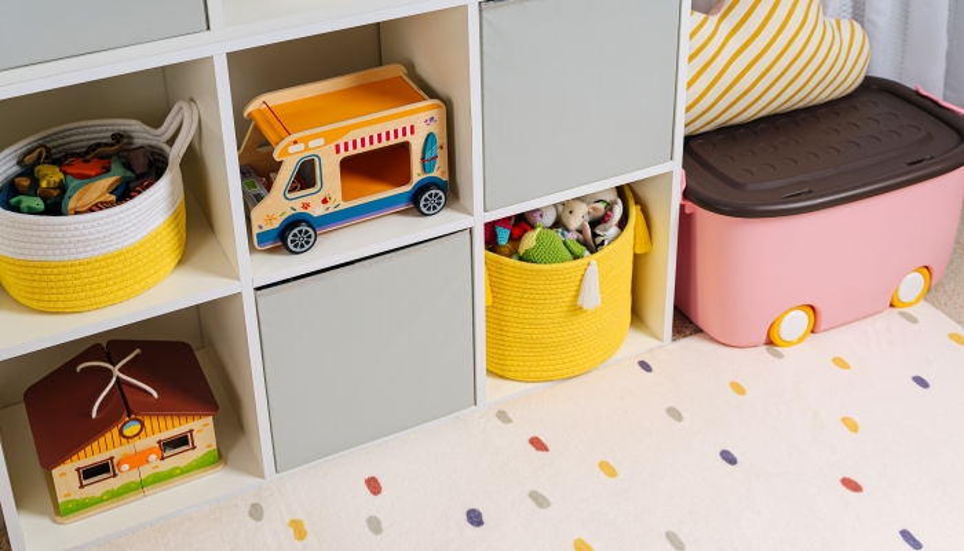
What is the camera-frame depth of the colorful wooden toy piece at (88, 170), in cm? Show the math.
Edges: (60, 168), (109, 168)
Actual size across the line of sight ≈ 6.6 cm
Size in pixels = 109 − 60 = 49 px
Focal length ≈ 1100 px
Depth = focal length × actual size / size in pixels = 1100 × 6.6 / 49 = 148.2 cm
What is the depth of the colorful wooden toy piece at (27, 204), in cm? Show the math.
Edges: (9, 203), (44, 205)
Actual size across the line of sight ≈ 4.4 cm
Size in pixels = √((44 − 9)² + (205 − 203)²) = 35 px
Depth = focal length × actual size / size in pixels = 1100 × 4.4 / 35 = 138.3 cm
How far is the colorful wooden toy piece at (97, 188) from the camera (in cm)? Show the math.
Edges: (61, 205), (135, 175)
Actual size across the line of sight ≈ 10.2 cm
Size in pixels = √((135 − 61)² + (205 − 175)²) = 80 px
Depth = focal length × actual size / size in pixels = 1100 × 10.2 / 80 = 140.2 cm
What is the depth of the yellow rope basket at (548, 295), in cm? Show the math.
Edges: (628, 186), (489, 372)
Actual size across the line of sight ≈ 37.2 cm
Size in pixels = √((628 − 489)² + (372 − 186)²) = 232 px
Depth = focal length × actual size / size in pixels = 1100 × 37.2 / 232 = 176.4 cm
